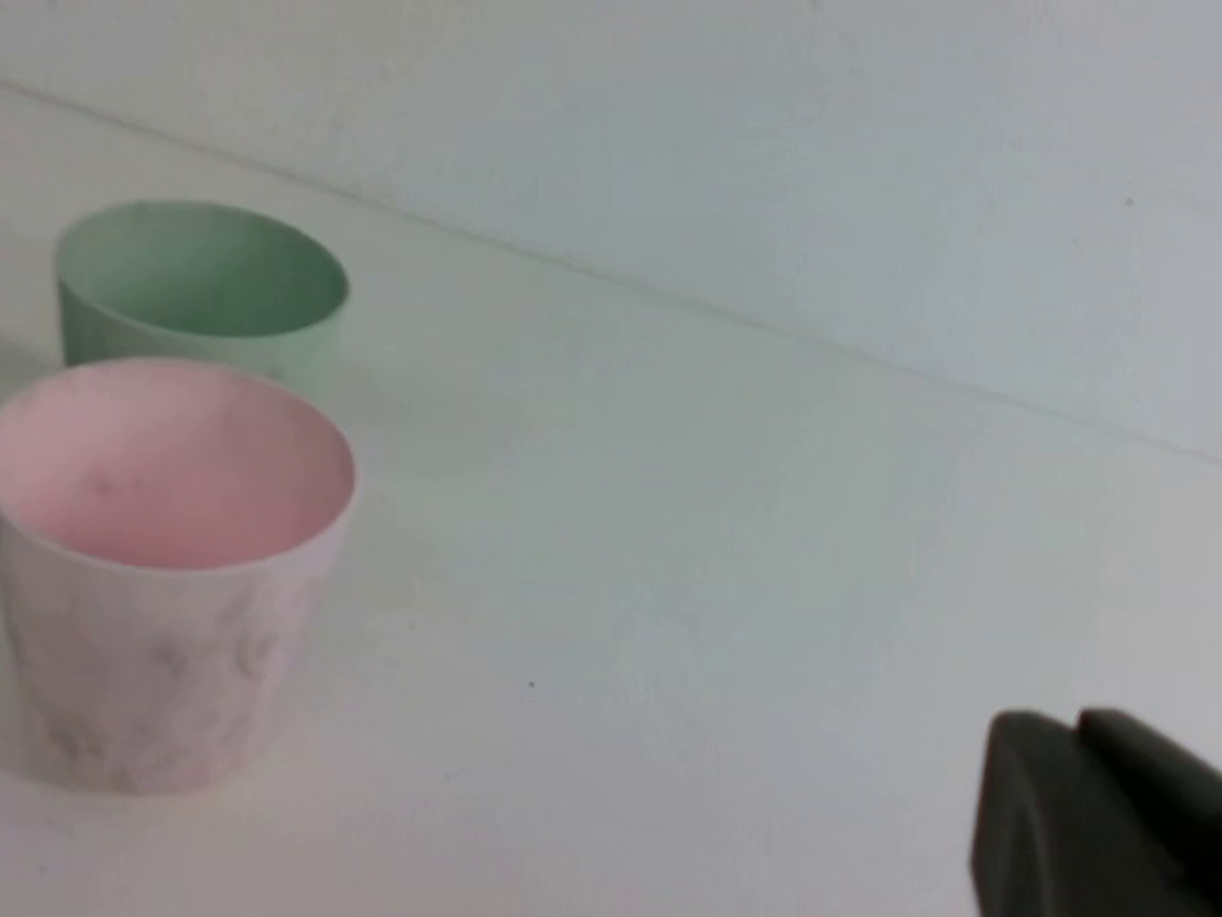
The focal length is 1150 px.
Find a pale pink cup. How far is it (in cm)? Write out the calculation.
Pixel: (176, 491)
Edge pixels: (178, 360), (178, 789)
Size in the image = 789 − 360 = 429 px
True size ≈ 10.4 cm
Depth = focal length × true size / size in the image = 1150 × 10.4 / 429 = 27.9 cm
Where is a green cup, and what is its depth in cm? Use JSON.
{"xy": [163, 277], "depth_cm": 35.3}
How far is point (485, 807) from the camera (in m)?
0.31
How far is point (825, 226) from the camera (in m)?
0.57
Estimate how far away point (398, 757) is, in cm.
31.3
